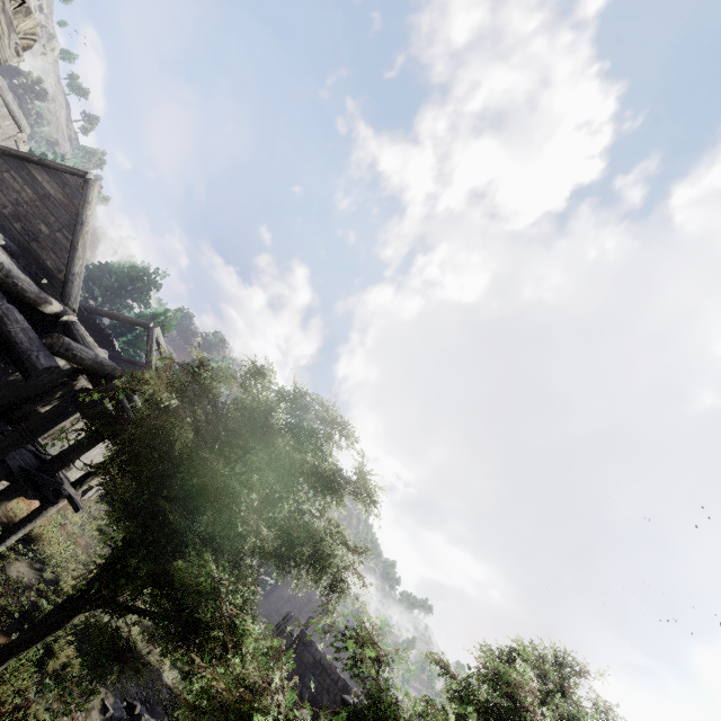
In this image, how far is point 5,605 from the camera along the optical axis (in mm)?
9484

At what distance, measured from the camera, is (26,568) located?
36.6 feet

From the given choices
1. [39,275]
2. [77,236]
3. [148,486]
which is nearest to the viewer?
[148,486]

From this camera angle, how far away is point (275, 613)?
39094 mm

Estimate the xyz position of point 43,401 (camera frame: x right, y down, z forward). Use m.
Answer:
(-9.55, 1.24, 10.85)

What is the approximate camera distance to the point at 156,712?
10.8 meters

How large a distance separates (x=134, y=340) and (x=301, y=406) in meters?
25.2

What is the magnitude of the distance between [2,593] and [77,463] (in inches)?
232

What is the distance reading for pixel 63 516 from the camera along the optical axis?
15.3 metres

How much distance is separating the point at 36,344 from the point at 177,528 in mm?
4683

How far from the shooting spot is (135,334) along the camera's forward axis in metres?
28.9

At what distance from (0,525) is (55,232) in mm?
9771

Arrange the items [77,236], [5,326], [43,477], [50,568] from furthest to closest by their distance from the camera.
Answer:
[50,568] > [77,236] > [43,477] > [5,326]

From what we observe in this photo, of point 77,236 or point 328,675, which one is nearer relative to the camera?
point 77,236

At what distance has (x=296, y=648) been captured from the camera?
14914 mm

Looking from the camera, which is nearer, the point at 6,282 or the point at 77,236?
the point at 6,282

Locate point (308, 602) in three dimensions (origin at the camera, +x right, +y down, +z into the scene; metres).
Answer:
(-5.88, 27.13, 40.47)

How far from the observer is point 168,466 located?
23.3 feet

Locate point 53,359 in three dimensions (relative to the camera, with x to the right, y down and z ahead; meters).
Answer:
(-6.24, -0.01, 7.33)

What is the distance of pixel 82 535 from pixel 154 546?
12.0 m

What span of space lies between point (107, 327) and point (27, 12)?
2993cm

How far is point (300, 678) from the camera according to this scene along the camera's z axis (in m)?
14.5

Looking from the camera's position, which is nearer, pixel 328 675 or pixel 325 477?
pixel 325 477
